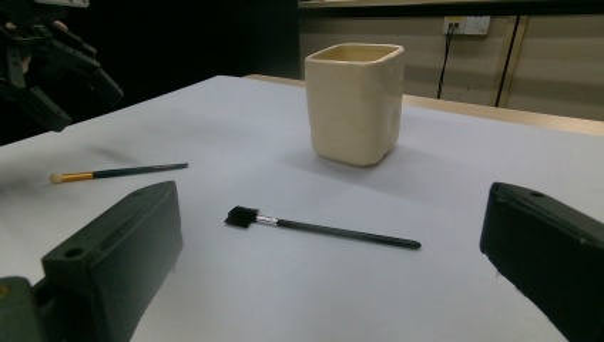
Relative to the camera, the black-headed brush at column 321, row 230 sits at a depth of 25.1 centimeters.
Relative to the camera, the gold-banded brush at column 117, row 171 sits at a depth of 36.2 centimeters.
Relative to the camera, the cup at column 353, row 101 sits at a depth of 28.6 centimeters.
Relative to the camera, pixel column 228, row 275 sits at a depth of 22.3 centimeters.
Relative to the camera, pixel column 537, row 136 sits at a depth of 35.2 centimeters.
